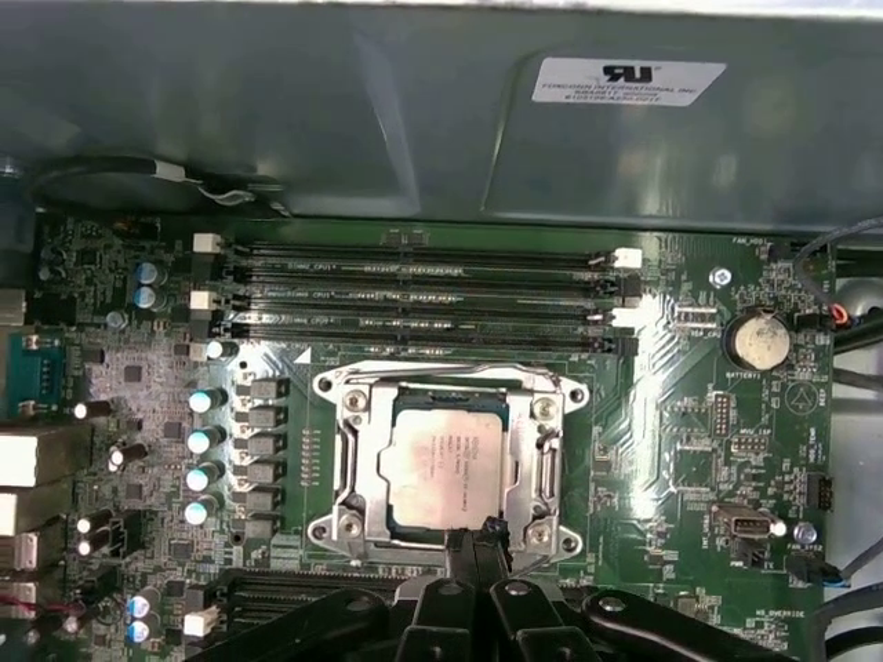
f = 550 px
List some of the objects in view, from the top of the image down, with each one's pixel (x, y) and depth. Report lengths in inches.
black RAM slot: [513, 259]; 8.1 in
blue-topped cylindrical capacitor: [148, 273]; 8.0 in
silver screw: [719, 277]; 8.1 in
black RAM slot: [566, 342]; 8.0 in
blue-topped cylindrical capacitor: [202, 400]; 7.9 in
silver screw: [355, 402]; 8.0 in
silver screw: [544, 408]; 7.9 in
metal CPU socket bracket: [493, 433]; 7.8 in
blue-topped cylindrical capacitor: [199, 442]; 7.9 in
green motherboard: [693, 455]; 8.1 in
blue-topped cylindrical capacitor: [199, 479]; 7.9 in
blue-topped cylindrical capacitor: [197, 512]; 7.9 in
silver screw: [351, 526]; 8.0 in
silver screw: [805, 533]; 8.0 in
silver screw: [538, 534]; 7.9 in
silver screw: [513, 588]; 4.3 in
blue-topped cylindrical capacitor: [142, 603]; 7.9 in
silver screw: [610, 604]; 4.1 in
blue-topped cylindrical capacitor: [141, 630]; 7.9 in

